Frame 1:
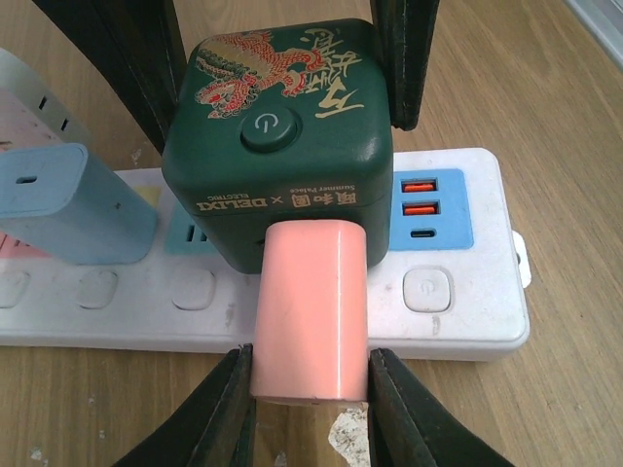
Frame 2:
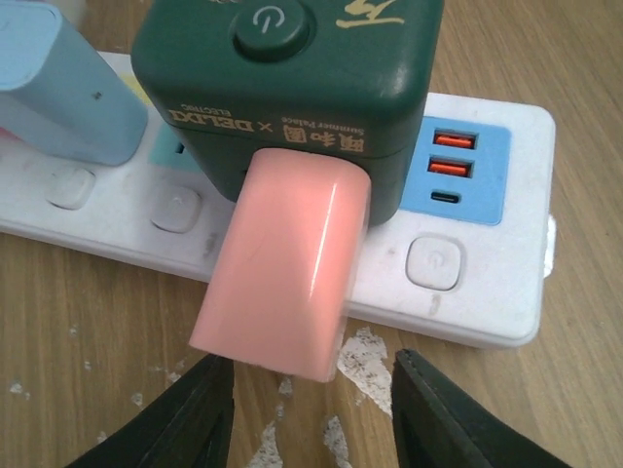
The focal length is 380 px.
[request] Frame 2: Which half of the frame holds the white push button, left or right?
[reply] right
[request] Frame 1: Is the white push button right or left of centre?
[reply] right
